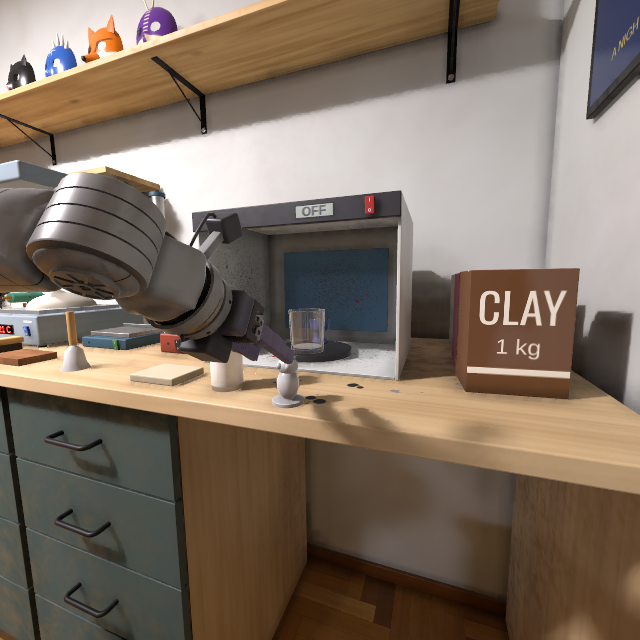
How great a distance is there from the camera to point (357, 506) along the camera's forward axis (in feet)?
3.64

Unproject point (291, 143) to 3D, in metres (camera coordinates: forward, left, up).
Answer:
(1.033, 0.094, 0.580)

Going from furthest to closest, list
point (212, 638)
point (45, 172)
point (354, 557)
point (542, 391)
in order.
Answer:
point (354, 557), point (45, 172), point (212, 638), point (542, 391)

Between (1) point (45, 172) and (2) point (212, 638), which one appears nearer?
(2) point (212, 638)

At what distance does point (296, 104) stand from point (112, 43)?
0.70 metres

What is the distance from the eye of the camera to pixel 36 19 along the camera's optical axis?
4.437 ft

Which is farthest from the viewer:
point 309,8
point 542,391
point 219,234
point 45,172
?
point 45,172

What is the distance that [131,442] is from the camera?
571 millimetres

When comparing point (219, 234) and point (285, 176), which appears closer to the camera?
point (219, 234)

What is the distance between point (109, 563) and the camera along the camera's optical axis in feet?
2.08

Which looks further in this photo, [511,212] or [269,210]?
[511,212]

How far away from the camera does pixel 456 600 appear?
101.3 centimetres

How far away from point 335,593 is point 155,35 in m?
1.92

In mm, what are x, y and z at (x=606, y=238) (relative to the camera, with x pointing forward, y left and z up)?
(540, -492, 140)

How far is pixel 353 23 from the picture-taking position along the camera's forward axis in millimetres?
817

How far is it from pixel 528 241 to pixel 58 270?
0.99m

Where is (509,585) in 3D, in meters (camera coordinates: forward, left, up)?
(0.928, -0.559, -0.784)

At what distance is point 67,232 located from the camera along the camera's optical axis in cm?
16.6

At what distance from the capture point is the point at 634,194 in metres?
0.47

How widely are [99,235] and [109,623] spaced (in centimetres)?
89.8

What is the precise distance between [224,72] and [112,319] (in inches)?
34.85

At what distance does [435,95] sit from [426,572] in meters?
1.48

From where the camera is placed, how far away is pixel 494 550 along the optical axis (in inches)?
38.09
